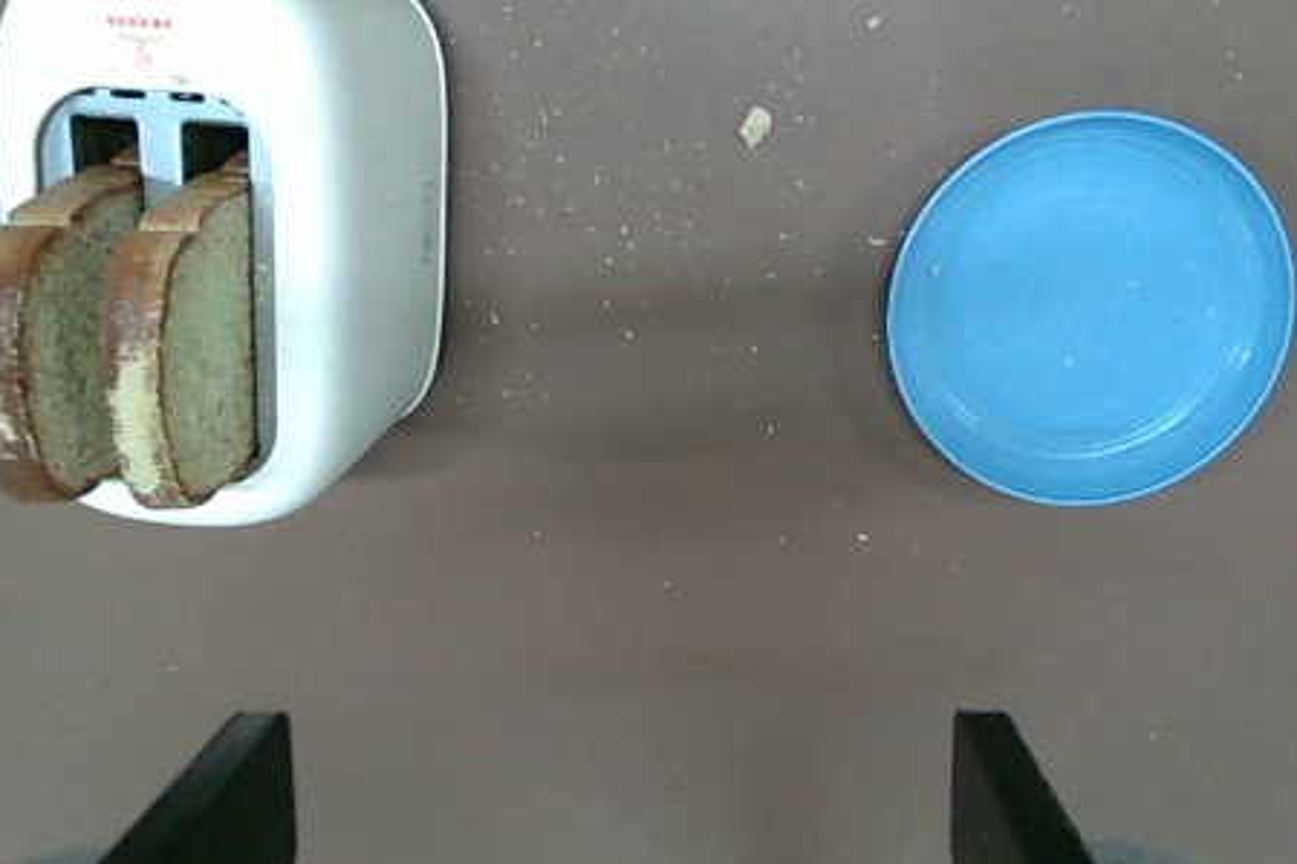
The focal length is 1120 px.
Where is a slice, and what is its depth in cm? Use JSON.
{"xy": [177, 299], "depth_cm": 35.5}
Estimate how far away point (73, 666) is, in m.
0.639
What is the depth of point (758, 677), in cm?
62.4
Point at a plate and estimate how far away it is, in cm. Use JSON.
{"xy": [1096, 284], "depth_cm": 56.2}
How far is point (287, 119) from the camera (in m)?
0.401
